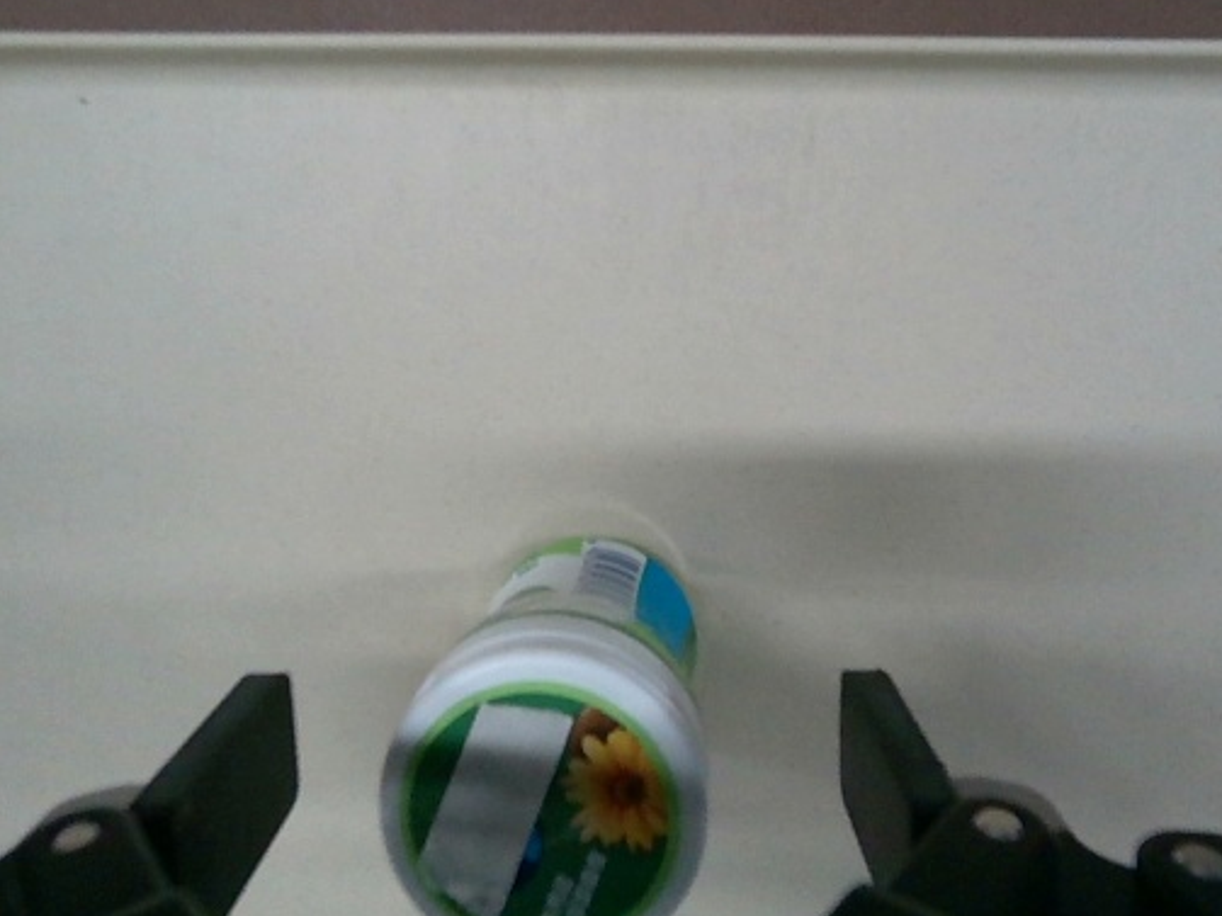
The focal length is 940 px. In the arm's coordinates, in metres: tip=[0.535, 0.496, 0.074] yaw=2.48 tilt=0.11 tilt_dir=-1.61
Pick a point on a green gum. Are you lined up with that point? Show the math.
Green gum: at (552, 778)
Spot straight below the gripper: (572, 678)
Gap right in the image ≈ -0.003 m
Gap up in the image ≈ -0.015 m
Image right, in the arm's axes = (cos(yaw), sin(yaw)) = (cos(2.48), sin(2.48)) = (-0.789, 0.614)
Image up, in the arm's axes = (-sin(yaw), cos(yaw)) = (-0.614, -0.789)
Move = gap right × image right + gap up × image up = -0.003 × (-0.789, 0.614) + (-0.015) × (-0.614, -0.789) = (0.012, 0.010) m
Goal = tip + move = (0.535, 0.496) + (0.012, 0.010) = (0.547, 0.506) m
Distance to move = √(0.012² + 0.010²) = 0.016 m
Lined up (within 0.02 m)? 0.016 < 0.02, so yes
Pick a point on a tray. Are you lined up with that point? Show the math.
Tray: at (137, 258)
Spot straight below the gripper: (572, 678)
Gap right in the image ≈ -0.121 m
Gap up in the image ≈ 0.078 m
Image right, in the arm's axes = (cos(yaw), sin(yaw)) = (cos(2.48), sin(2.48)) = (-0.789, 0.614)
Image up, in the arm's axes = (-sin(yaw), cos(yaw)) = (-0.614, -0.789)
Move = gap right × image right + gap up × image up = -0.121 × (-0.789, 0.614) + 0.078 × (-0.614, -0.789) = (0.048, -0.136) m
Goal = tip + move = (0.535, 0.496) + (0.048, -0.136) = (0.583, 0.360) m
Distance to move = √(0.048² + (-0.136)²) = 0.144 m
Lined up (within 0.02 m)? 0.144 ≥ 0.02, so no
